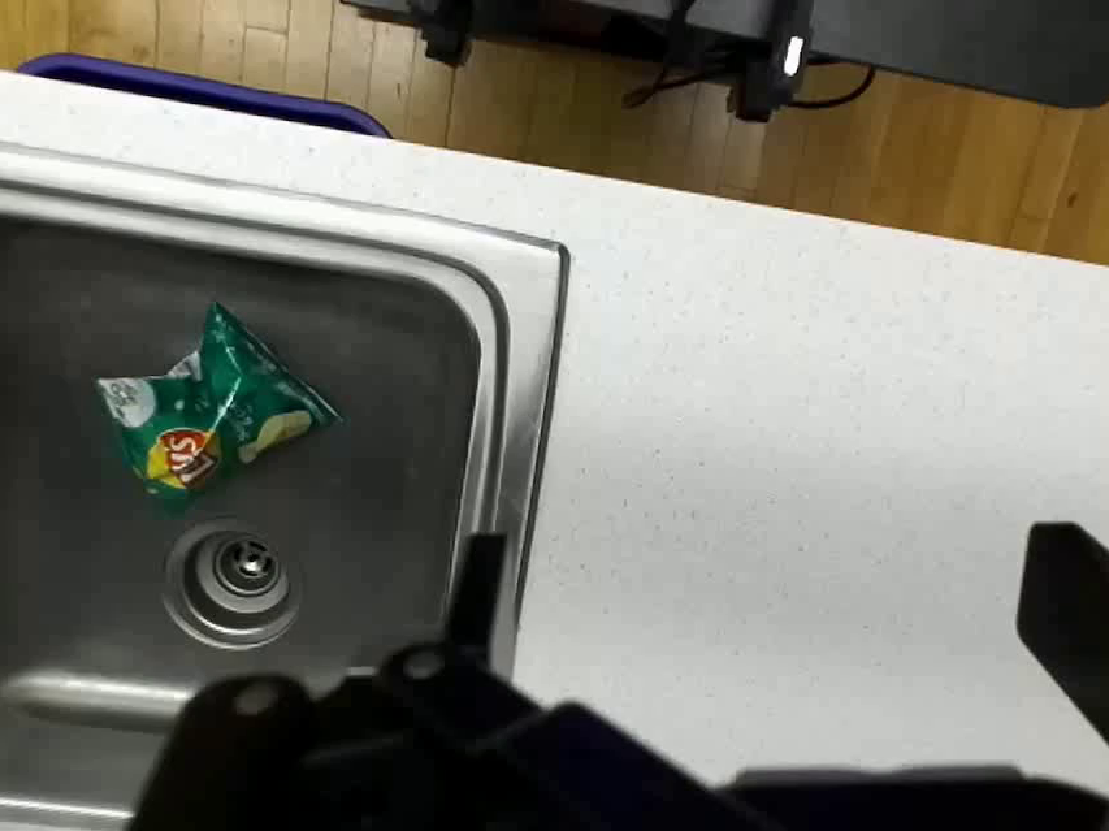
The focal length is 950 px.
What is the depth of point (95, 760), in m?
0.753
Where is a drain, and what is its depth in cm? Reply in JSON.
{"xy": [230, 596], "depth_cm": 81.3}
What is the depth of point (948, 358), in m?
0.623
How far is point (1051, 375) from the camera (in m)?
0.631
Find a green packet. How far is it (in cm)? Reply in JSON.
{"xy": [207, 414], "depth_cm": 67.6}
